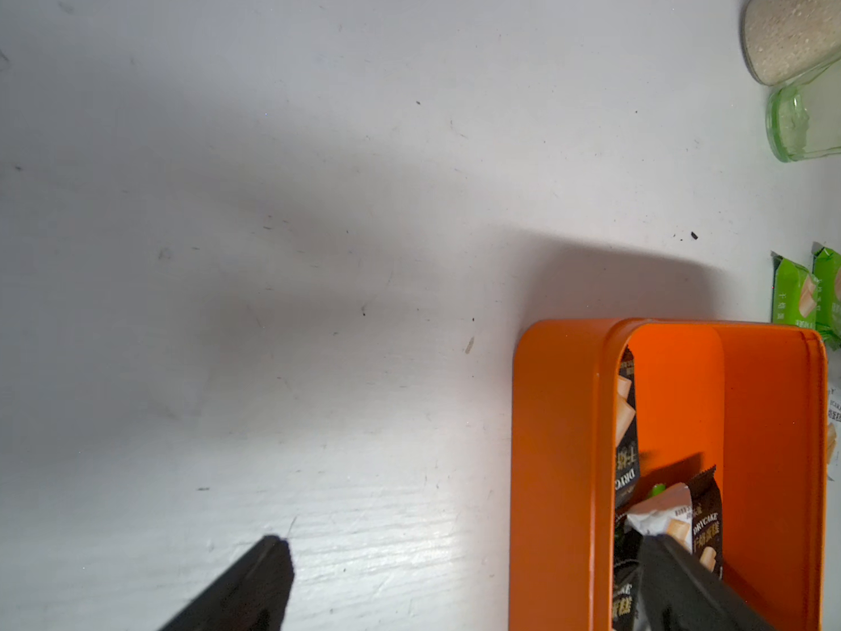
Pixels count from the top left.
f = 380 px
Prompt: After an up-down flip of the picture, where would the green packet @ (832, 263) sit relative to the black packet @ (627, 462): left or right?
Response: right

Prompt: If a robot sorting these two by position mixed up its rule and ordered them left-to-right instead of right-to-left, which comes first, the black packet @ (627, 462) or the green packet @ (832, 263)?
Response: the black packet

Prompt: In 'the green packet @ (832, 263) is ___ the camera than the black packet @ (627, 462)', which phrase, farther from or closer to, would make the sentence wrong?
Response: closer to

Prompt: Cutting away the image from the top down, is the green packet @ (832, 263) gone before the black packet @ (627, 462)?
Response: yes

Prompt: If the lens is focused on the black packet @ (627, 462), should I tell the photographer to turn the focus farther or nearer to sharpen the green packet @ (832, 263)?
Response: farther

